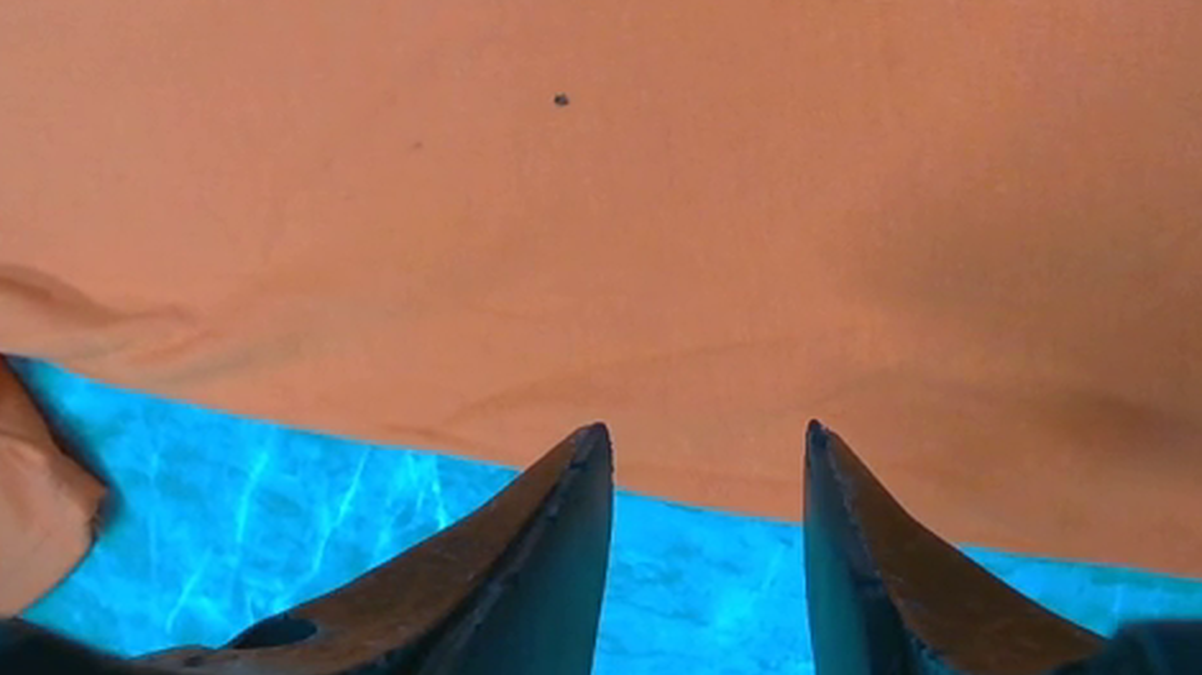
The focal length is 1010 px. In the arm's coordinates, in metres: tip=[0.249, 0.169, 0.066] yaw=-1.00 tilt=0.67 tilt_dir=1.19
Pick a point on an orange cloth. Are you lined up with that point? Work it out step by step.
Orange cloth: pixel (719, 103)
Where the gripper would land, going straight down: (836, 333)
Gap right in the picture ≈ -0.025 m
Gap up in the picture ≈ 0.043 m
Picture right, in the arm's axes = (cos(yaw), sin(yaw)) = (cos(-1.00), sin(-1.00)) = (0.540, -0.841)
Picture up, in the arm's axes = (-sin(yaw), cos(yaw)) = (0.841, 0.540)
Move = gap right * picture right + gap up * picture up = -0.025 * (0.540, -0.841) + 0.043 * (0.841, 0.540) = (0.023, 0.044) m
Target = tip + move = (0.249, 0.169) + (0.023, 0.044) = (0.272, 0.213) m
Length of the move = sqrt(0.023^2 + 0.044^2) = 0.050 m
Lined up (within 0.02 m)? 0.050 >= 0.02, so no
